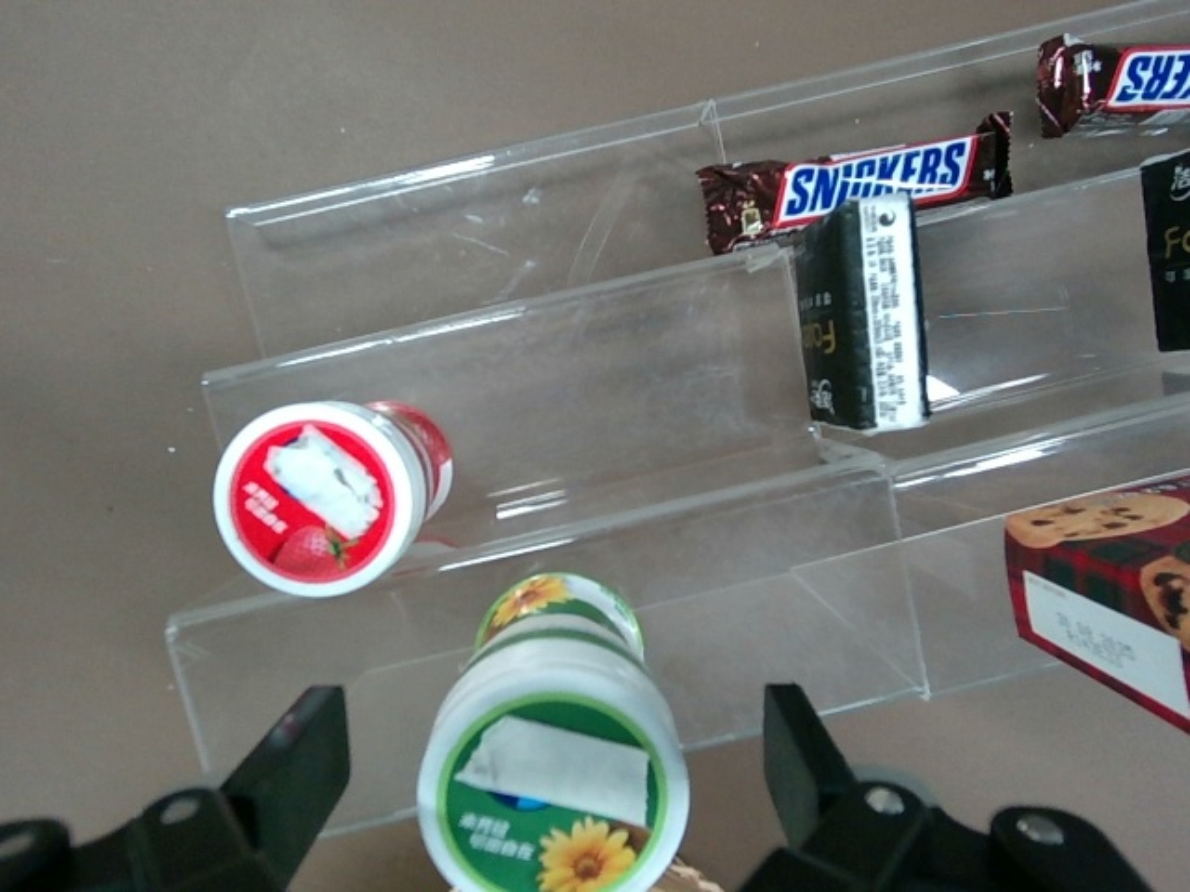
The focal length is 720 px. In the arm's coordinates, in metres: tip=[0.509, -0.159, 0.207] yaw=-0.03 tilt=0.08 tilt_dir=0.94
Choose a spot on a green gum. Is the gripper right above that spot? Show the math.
Green gum: at (555, 781)
Going straight down, the gripper lands at: (558, 692)
Offset right in the picture ≈ -0.001 m
Offset up in the picture ≈ -0.011 m
Picture right, in the arm's axes = (cos(yaw), sin(yaw)) = (cos(-0.03), sin(-0.03)) = (1.000, -0.030)
Picture up, in the arm's axes = (-sin(yaw), cos(yaw)) = (0.030, 1.000)
Move = offset right × picture right + offset up × picture up = -0.001 × (1.000, -0.030) + (-0.011) × (0.030, 1.000) = (-0.001, -0.011) m
Target = tip + move = (0.509, -0.159) + (-0.001, -0.011) = (0.508, -0.170) m
Distance to move = √((-0.001)² + (-0.011)²) = 0.011 m
Lined up (within 0.02 m)? 0.011 < 0.02, so yes
